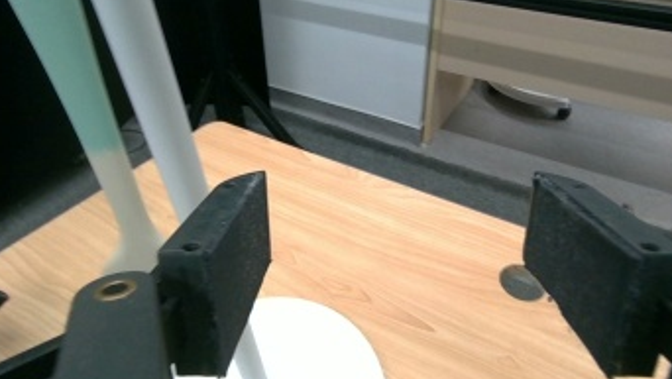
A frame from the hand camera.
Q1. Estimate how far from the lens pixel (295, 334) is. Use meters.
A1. 0.42 meters

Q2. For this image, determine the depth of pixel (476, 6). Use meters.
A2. 1.32 meters

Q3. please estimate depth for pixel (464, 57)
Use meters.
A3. 1.44 meters

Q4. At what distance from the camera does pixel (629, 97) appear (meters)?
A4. 1.22 meters

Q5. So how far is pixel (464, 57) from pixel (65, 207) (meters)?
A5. 1.49 meters

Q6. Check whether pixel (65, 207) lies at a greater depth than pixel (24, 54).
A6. yes

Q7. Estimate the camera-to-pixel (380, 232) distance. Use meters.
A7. 0.53 meters

